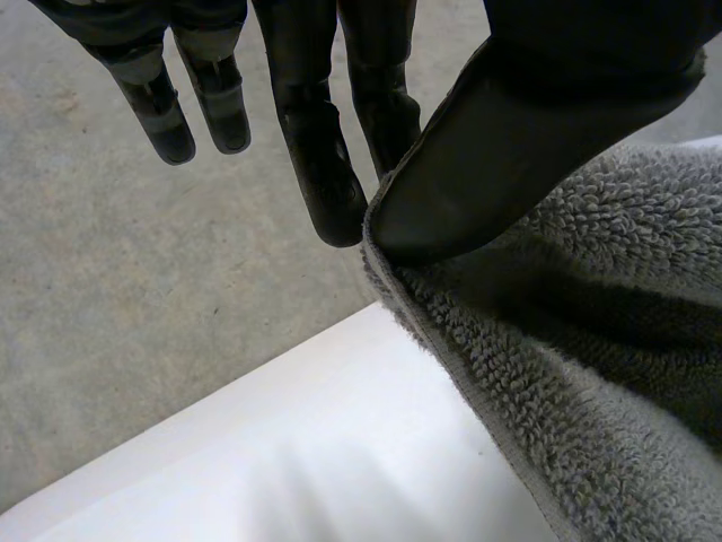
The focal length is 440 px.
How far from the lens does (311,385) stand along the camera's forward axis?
1.646ft

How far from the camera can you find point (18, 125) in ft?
1.692

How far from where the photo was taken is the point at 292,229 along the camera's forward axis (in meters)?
0.641

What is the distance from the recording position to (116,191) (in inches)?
21.91

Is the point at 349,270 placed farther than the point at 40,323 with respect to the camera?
Yes

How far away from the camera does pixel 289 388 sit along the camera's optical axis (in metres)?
0.520

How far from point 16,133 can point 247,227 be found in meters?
0.285

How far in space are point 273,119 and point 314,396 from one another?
38.6 centimetres

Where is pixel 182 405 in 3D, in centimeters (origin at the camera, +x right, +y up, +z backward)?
(-24.5, -17.9, -60.0)

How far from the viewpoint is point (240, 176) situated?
61.0 cm

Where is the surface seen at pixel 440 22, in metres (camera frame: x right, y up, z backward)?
(0.126, 0.405, -0.704)

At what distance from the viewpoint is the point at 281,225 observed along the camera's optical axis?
0.635 metres

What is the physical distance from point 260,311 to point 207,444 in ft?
0.672

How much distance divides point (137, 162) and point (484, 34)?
581mm

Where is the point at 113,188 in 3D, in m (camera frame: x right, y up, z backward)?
(-0.314, 0.109, -0.555)

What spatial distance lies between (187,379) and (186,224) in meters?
0.211

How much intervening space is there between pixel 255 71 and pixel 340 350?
39.7cm

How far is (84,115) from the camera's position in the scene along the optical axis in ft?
1.766

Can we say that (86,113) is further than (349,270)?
No

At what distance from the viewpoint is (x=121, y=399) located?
0.574m

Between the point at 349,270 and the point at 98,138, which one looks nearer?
the point at 98,138
